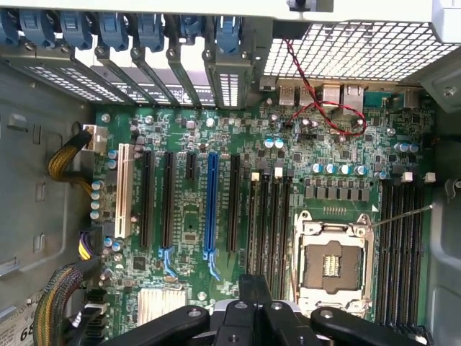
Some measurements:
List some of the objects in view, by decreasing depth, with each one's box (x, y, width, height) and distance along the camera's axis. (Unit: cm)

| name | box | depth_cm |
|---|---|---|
| green motherboard | [94, 92, 340, 246] | 26.7 |
| black RAM slot | [246, 181, 13, 93] | 26.6 |
| black PCIe slot | [267, 177, 12, 116] | 26.3 |
| black PCIe slot | [256, 172, 14, 103] | 26.3 |
| black RAM slot | [140, 151, 15, 96] | 26.2 |
| black PCIe slot | [278, 177, 14, 123] | 26.2 |
| black RAM slot | [162, 152, 14, 97] | 26.1 |
| black RAM slot | [185, 153, 12, 27] | 26.1 |
| black PCIe slot | [408, 187, 16, 137] | 26.1 |
| black RAM slot | [227, 155, 14, 97] | 25.9 |
| blue PCIe slot | [203, 153, 17, 127] | 25.8 |
| white PCI slot | [115, 143, 19, 95] | 25.6 |
| blue plastic latch | [180, 16, 23, 29] | 14.9 |
| blue plastic latch | [61, 11, 32, 39] | 14.6 |
| blue plastic latch | [19, 9, 36, 39] | 14.5 |
| blue plastic latch | [138, 14, 26, 39] | 14.5 |
| blue plastic latch | [99, 12, 30, 40] | 14.4 |
| blue plastic latch | [216, 16, 25, 39] | 14.3 |

